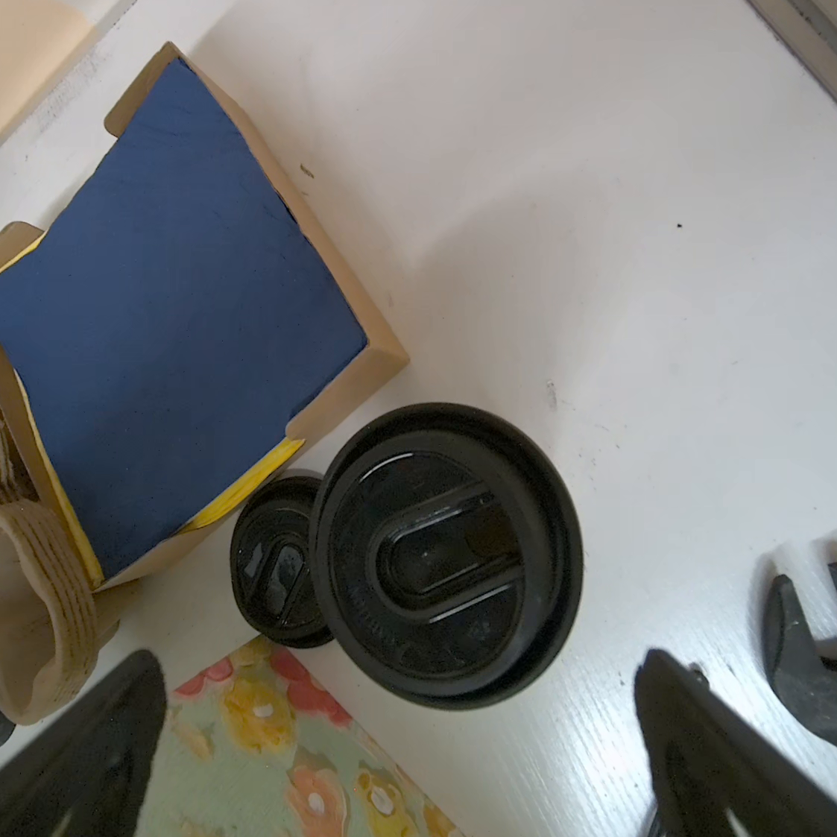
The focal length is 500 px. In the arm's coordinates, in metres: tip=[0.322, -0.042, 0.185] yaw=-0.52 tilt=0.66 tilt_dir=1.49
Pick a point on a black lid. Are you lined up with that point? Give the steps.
Black lid: pixel (443, 519)
Going straight down, the gripper lands at: (451, 602)
Gap right in the picture ≈ -0.003 m
Gap up in the picture ≈ 0.021 m
Picture right, in the arm's axes = (cos(yaw), sin(yaw)) = (cos(-0.52), sin(-0.52)) = (0.868, -0.497)
Picture up, in the arm's axes = (-sin(yaw), cos(yaw)) = (0.497, 0.868)
Move = gap right × picture right + gap up × picture up = -0.003 × (0.868, -0.497) + 0.021 × (0.497, 0.868) = (0.008, 0.020) m
New position = tip + move = (0.322, -0.042) + (0.008, 0.020) = (0.330, -0.022) m
Length of the move = √(0.008² + 0.020²) = 0.022 m
Lined up (within 0.02 m)? 0.022 ≥ 0.02, so no
